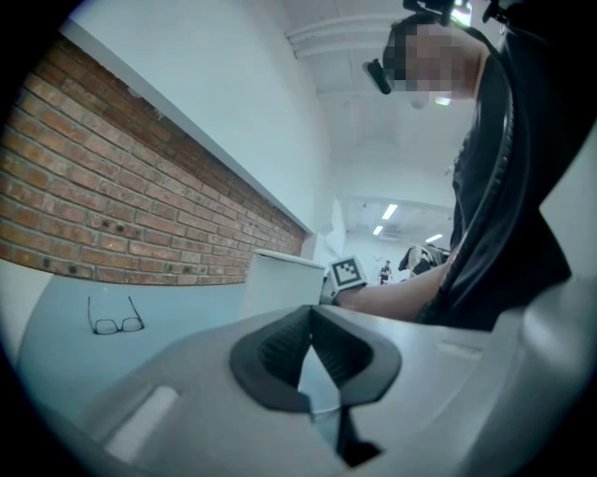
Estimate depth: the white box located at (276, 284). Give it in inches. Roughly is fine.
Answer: It's roughly 8 in from the lens.
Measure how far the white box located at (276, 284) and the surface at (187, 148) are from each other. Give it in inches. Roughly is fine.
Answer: Around 29 in.
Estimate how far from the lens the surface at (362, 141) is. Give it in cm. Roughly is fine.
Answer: About 211 cm.
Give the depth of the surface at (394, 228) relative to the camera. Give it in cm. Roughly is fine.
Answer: 500 cm from the camera.
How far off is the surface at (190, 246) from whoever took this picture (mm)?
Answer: Its depth is about 579 mm.
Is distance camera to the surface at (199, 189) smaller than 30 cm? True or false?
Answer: False.
